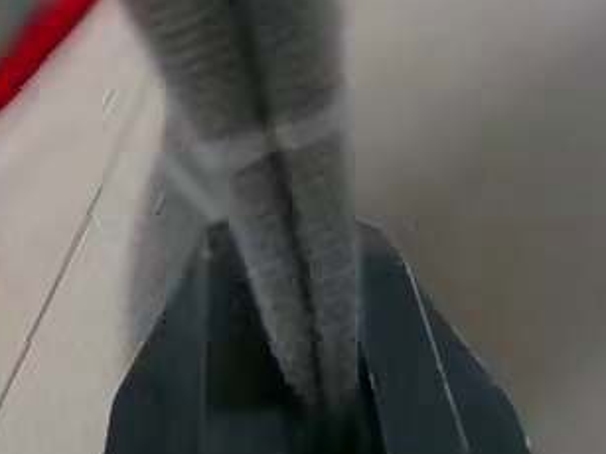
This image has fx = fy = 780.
Operator: From the viewpoint of this shot, is point (x=330, y=263) under 15 cm away? Yes or no?
Robot: Yes.
Operator: How far is point (x=431, y=399) to point (x=46, y=273), in centimetres? No need to be exact. Digits only.
Robot: 30
Operator: Who's closer to the camera, point (x=259, y=308) or point (x=46, y=273)?
Robot: point (x=259, y=308)
Operator: farther from camera: point (x=32, y=263) or point (x=259, y=277)?
Robot: point (x=32, y=263)
Operator: How far away from the viewer does point (x=303, y=409) sit, in centimetres? No need to be exact. Digits only.
Robot: 6
Operator: please estimate depth for point (x=431, y=399)
Give it in centimetres. No need to be exact. Digits only.
Robot: 6
